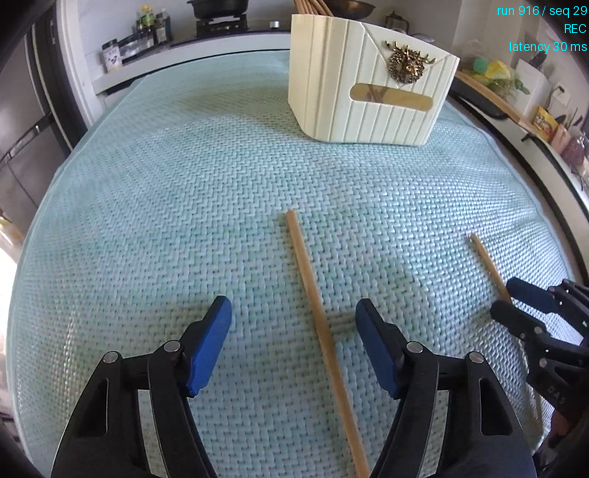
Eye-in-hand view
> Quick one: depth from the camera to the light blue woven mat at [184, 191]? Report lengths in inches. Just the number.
6.5
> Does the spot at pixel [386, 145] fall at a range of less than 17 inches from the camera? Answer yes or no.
Yes.
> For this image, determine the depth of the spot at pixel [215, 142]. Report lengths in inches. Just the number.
8.0
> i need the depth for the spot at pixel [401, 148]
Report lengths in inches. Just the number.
8.5
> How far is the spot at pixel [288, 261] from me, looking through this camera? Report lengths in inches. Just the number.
5.4
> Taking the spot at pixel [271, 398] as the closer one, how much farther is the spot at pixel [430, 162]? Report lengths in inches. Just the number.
4.4
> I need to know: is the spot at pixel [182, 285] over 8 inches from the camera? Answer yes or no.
No.
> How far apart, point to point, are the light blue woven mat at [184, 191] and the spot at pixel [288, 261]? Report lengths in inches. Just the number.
4.1
